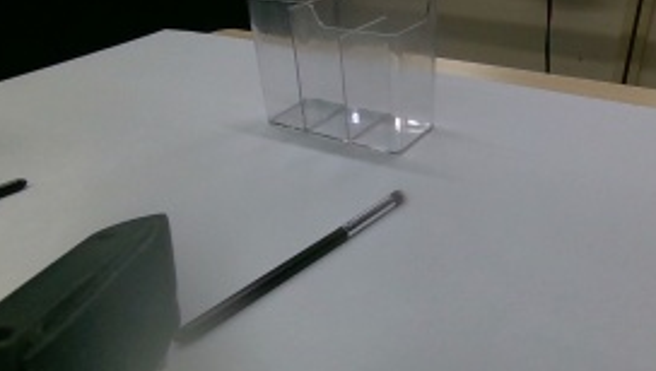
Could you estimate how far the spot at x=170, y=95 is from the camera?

Around 510mm.

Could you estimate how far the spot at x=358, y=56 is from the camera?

Around 344mm.

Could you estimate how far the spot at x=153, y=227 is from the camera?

Around 86mm.

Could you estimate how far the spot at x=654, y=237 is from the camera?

Around 259mm.

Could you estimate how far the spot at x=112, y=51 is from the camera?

Around 659mm.

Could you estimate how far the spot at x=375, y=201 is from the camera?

Around 318mm.

